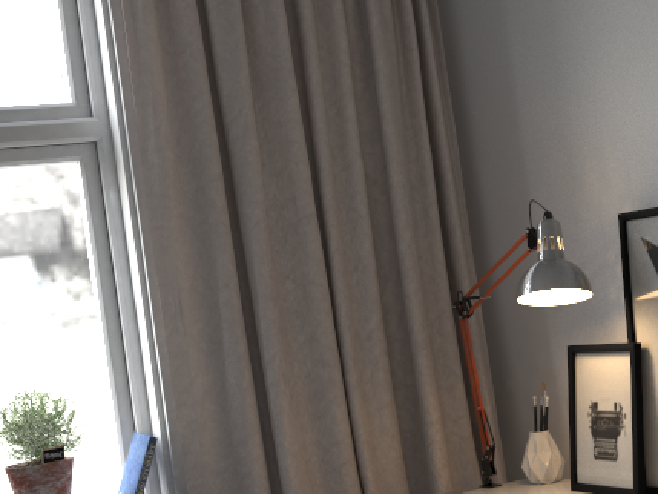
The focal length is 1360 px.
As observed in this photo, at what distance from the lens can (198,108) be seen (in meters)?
3.27

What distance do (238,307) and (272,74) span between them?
1.91ft

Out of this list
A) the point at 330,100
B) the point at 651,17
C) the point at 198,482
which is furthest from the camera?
the point at 330,100

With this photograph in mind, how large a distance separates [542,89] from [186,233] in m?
0.92

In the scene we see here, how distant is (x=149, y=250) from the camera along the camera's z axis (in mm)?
3314

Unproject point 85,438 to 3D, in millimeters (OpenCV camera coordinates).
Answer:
(-592, 466, 3354)

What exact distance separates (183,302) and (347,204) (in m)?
0.50

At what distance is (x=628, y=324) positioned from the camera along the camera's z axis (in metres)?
2.93

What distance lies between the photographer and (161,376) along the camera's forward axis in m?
3.30

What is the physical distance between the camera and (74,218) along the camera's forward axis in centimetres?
339

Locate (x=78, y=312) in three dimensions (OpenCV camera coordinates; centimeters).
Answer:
(-61, 16, 338)

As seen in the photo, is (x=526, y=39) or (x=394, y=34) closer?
(x=526, y=39)

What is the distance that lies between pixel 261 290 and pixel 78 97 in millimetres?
664

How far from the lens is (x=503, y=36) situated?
3396 millimetres

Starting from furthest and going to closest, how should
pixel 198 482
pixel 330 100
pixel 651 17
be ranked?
pixel 330 100 → pixel 198 482 → pixel 651 17

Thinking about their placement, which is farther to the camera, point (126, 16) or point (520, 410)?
point (520, 410)

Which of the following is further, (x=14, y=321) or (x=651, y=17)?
(x=14, y=321)

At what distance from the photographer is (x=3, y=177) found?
3333 millimetres

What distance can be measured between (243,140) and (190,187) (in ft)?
0.55

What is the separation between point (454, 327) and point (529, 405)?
28 centimetres

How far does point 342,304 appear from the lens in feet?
11.1

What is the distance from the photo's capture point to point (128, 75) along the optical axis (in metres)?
3.33

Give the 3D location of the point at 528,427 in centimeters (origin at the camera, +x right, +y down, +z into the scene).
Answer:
(52, 47, 349)
